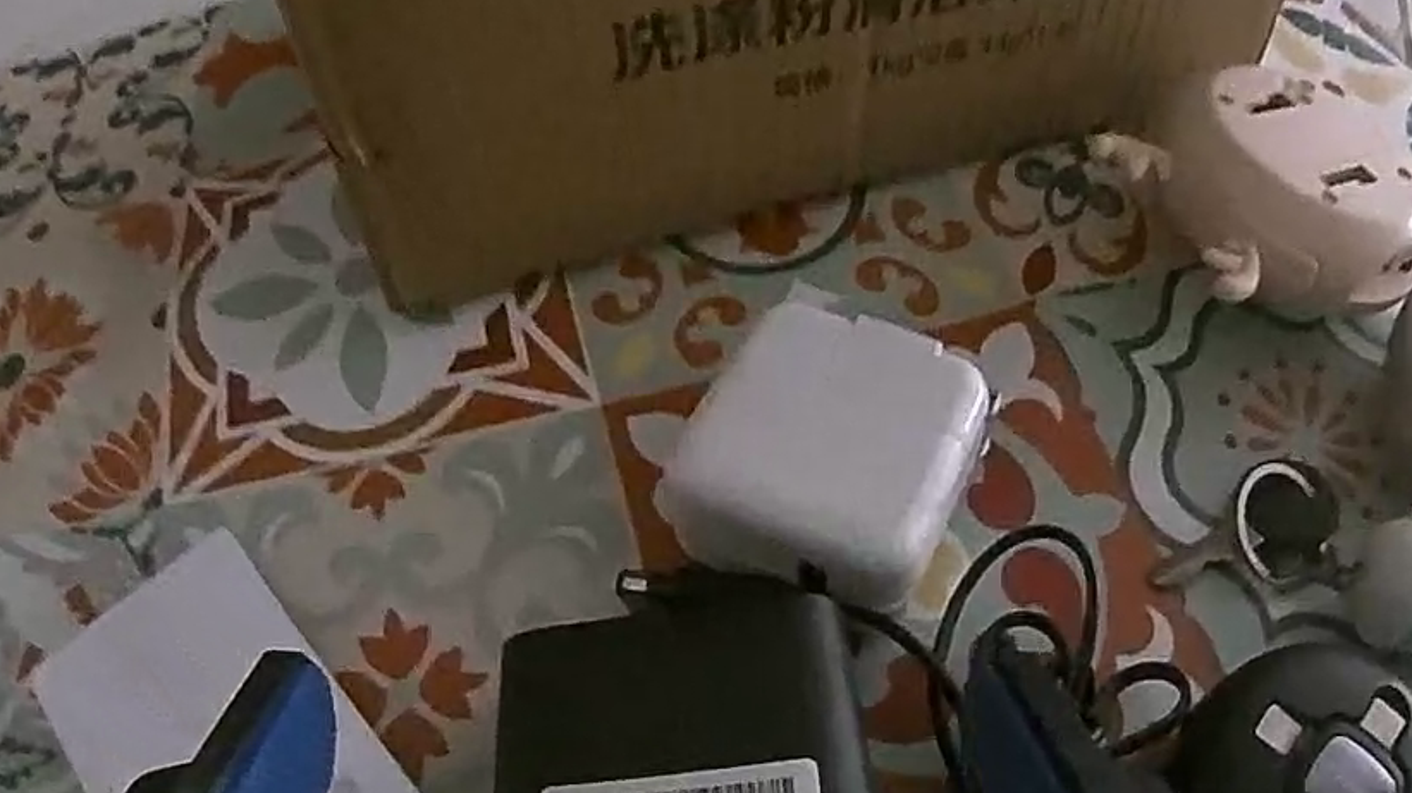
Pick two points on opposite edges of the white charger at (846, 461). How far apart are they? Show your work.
Physical span: about 4.5 cm
Edges: (699, 402), (960, 508)
Apparent span = sqrt((960 - 699)^2 + (508 - 402)^2) = 282 px
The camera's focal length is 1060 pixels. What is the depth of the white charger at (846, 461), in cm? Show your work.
Distance from the camera = focal length * physical span / apparent span = 1060 * 4.5 / 282 = 16.9 cm
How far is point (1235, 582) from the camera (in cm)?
17.4
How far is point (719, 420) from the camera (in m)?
0.171
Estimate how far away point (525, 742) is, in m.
0.143
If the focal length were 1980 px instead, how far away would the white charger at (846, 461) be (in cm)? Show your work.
Distance from the camera = focal length * physical span / apparent span = 1980 * 4.5 / 282 = 31.6 cm
